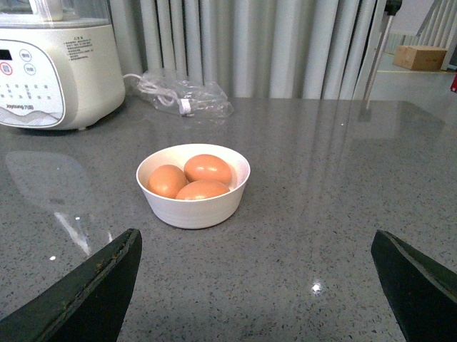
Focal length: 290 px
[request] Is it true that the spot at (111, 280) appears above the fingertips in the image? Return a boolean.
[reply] False
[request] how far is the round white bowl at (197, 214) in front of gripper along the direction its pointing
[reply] 0.134 m
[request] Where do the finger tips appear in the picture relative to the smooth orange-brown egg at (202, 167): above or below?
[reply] Below
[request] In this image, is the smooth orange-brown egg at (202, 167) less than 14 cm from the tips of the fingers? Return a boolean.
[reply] False
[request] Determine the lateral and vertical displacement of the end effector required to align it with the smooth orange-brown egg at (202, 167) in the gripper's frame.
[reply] Left by 0.039 m; down by 0.084 m
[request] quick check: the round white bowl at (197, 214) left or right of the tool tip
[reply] Left
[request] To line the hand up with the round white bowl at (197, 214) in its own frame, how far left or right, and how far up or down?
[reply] Left by 0.038 m; down by 0.094 m
